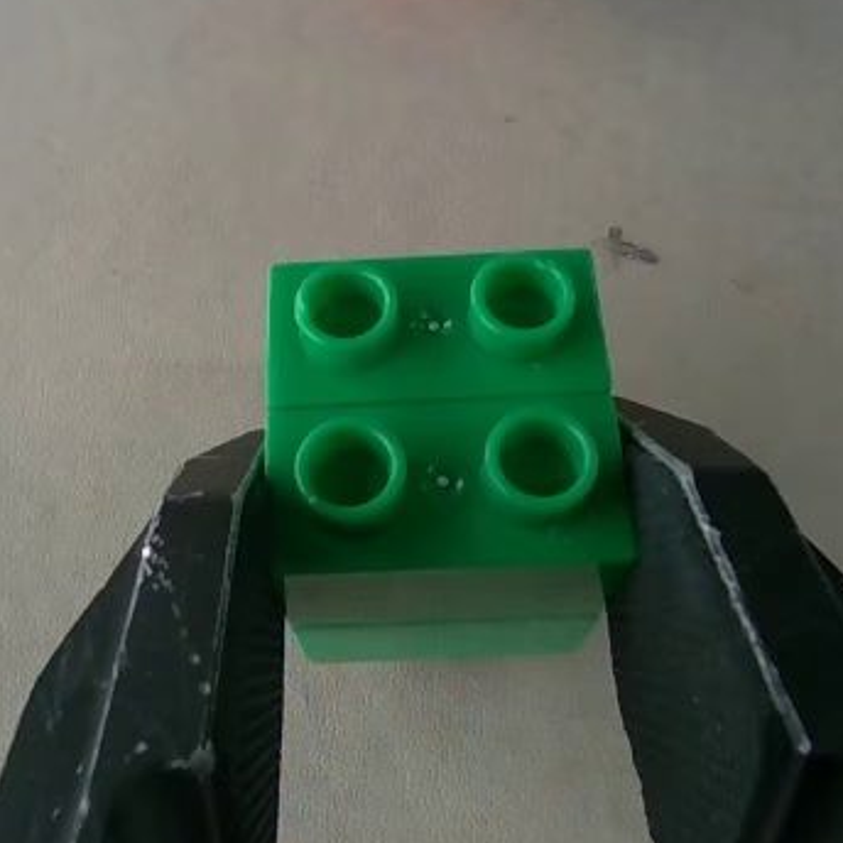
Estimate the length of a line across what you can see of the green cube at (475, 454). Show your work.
Physical size ≈ 3.2 cm
Endpoints: (265, 465), (618, 447)
Size in pixels = √((618 − 265)² + (465 − 447)²) = 353 px
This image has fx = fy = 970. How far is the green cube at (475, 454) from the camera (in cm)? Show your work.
Depth = focal length × physical size ÷ size in pixels = 970 × 3.2 ÷ 353 = 8.8 cm
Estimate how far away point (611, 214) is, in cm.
14.3
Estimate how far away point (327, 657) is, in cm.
10.2
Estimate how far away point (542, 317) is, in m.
0.095
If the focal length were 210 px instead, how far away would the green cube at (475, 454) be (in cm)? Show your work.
Depth = focal length × physical size ÷ size in pixels = 210 × 3.2 ÷ 353 = 1.9 cm
